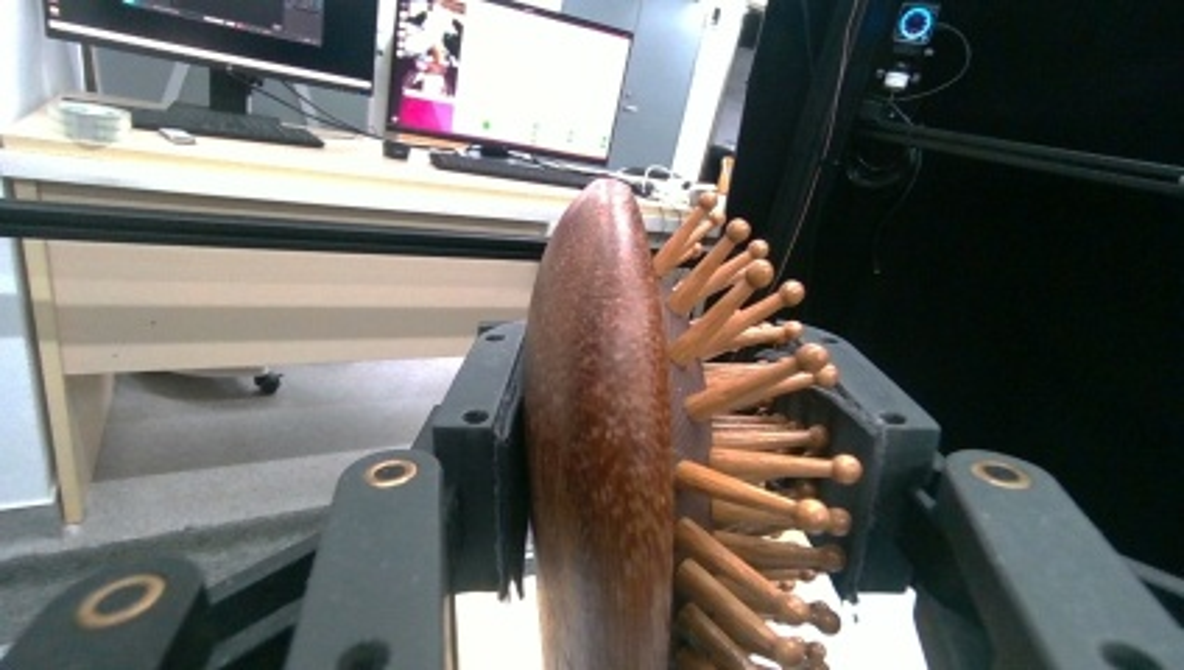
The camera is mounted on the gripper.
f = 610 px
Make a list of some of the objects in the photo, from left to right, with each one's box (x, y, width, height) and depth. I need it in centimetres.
- wooden desk: [0, 109, 575, 413], 107.6 cm
- white tape roll: [53, 100, 78, 45], 96.1 cm
- black keyboard: [128, 103, 196, 45], 125.8 cm
- computer monitor: [385, 0, 246, 165], 152.3 cm
- black keyboard: [430, 154, 168, 36], 145.9 cm

